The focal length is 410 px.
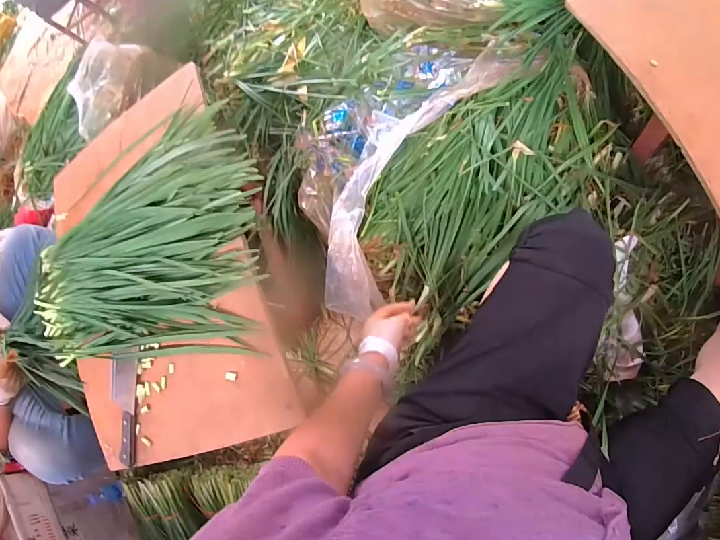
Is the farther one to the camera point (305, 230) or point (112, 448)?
point (305, 230)

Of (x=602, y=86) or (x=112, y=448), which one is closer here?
(x=112, y=448)

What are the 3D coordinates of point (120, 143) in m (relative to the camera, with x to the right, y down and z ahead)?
(-0.452, -0.238, 0.663)

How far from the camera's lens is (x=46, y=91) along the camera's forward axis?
5.063 ft

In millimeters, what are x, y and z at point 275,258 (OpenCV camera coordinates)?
(-185, -24, 891)

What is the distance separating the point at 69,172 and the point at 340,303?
25.12 inches

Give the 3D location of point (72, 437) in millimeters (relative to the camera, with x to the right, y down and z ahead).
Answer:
(-588, 357, 651)

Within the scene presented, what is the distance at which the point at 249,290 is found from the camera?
1.746ft

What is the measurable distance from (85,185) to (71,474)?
1.942 feet

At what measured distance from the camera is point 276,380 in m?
0.51

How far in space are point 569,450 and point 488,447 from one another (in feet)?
0.30

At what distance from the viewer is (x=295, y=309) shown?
3.021 feet

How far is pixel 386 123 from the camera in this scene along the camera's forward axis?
74.7 centimetres

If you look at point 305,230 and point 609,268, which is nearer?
point 609,268

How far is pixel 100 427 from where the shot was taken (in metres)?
0.59

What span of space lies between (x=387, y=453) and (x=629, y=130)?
2.753ft

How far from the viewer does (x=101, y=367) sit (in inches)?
23.18

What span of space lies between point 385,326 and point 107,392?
0.48 metres

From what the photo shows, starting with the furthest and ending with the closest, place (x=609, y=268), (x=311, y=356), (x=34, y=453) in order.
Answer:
1. (x=311, y=356)
2. (x=34, y=453)
3. (x=609, y=268)

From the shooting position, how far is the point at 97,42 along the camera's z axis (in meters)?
0.82

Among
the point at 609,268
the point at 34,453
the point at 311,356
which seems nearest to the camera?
the point at 609,268

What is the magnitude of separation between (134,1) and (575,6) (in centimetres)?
182.8

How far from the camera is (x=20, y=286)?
791mm
